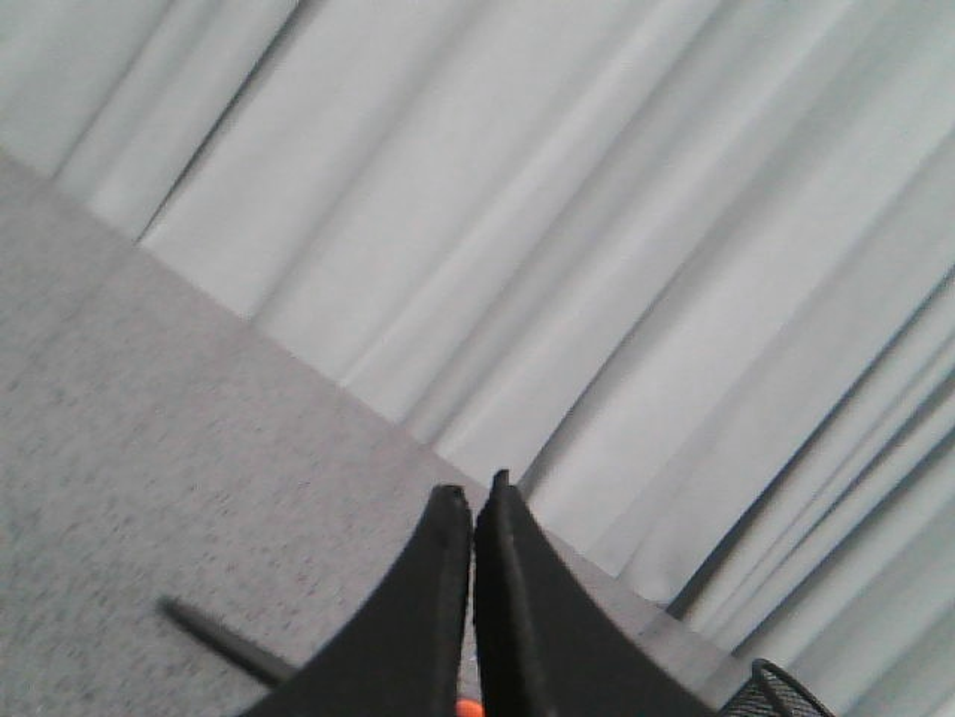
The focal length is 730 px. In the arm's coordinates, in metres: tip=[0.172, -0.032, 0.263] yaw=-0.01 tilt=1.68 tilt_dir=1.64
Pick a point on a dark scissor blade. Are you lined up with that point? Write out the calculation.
Dark scissor blade: at (226, 644)
Spot straight below the gripper: below the image
Offset right in the image ≈ 0.007 m
Offset up in the image ≈ 0.155 m
Image right, in the arm's axes = (cos(yaw), sin(yaw)) = (cos(-0.01), sin(-0.01)) = (1.000, -0.010)
Image up, in the arm's axes = (-sin(yaw), cos(yaw)) = (0.010, 1.000)
Move = offset right · image right + offset up · image up = 0.007 · (1.000, -0.010) + 0.155 · (0.010, 1.000) = (0.009, 0.155) m
Goal = tip + move = (0.172, -0.032) + (0.009, 0.155) = (0.181, 0.123) m
Length of the move = √(0.009² + 0.155²) = 0.155 m
Lined up (within 0.02 m)? 0.155 ≥ 0.02, so no
